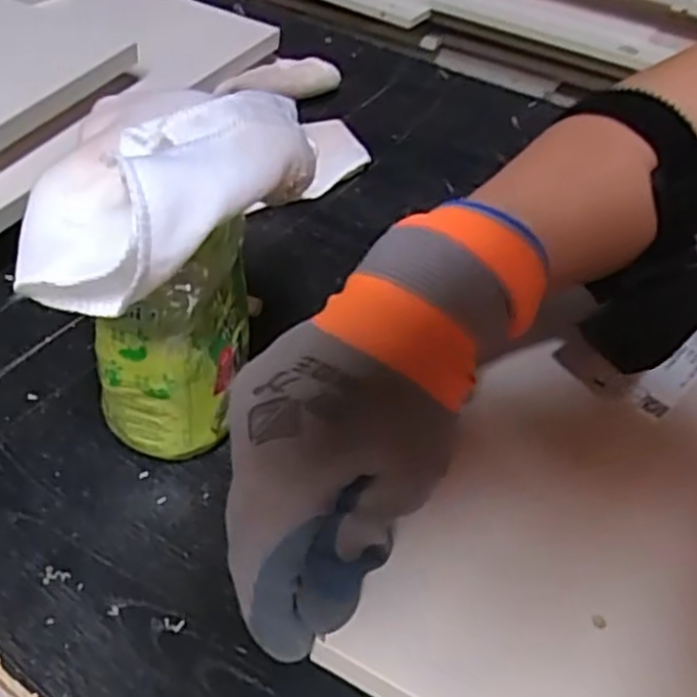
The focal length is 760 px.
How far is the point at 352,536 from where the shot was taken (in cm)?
26.5

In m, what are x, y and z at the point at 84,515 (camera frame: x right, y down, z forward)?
(-0.142, 0.089, 0.382)

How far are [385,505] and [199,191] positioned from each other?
12.6 cm

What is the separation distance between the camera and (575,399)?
1.231 feet

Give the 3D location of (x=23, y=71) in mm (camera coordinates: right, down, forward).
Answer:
(-324, -276, 703)

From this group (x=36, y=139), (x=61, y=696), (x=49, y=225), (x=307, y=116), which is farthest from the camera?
(x=307, y=116)

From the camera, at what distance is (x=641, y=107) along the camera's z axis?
32.8 cm

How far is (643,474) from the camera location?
0.354 meters

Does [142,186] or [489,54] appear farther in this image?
[489,54]

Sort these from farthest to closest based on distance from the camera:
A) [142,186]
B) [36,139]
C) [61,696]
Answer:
1. [36,139]
2. [61,696]
3. [142,186]

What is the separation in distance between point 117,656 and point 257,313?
9.53 inches

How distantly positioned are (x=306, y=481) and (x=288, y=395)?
0.031 m

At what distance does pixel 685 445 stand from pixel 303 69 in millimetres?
488

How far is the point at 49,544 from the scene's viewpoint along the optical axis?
1.205 feet

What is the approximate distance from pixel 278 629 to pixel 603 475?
16.3 centimetres

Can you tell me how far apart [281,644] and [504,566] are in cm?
9.2

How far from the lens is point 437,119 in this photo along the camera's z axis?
2.419 ft

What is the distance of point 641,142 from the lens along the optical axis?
31.5cm

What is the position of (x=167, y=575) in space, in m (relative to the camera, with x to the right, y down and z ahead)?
(-0.093, 0.114, 0.369)

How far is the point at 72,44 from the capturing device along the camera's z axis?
0.727m

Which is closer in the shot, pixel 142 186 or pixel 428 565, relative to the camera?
pixel 142 186

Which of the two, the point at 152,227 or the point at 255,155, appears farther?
the point at 255,155

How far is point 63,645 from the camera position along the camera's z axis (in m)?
0.334
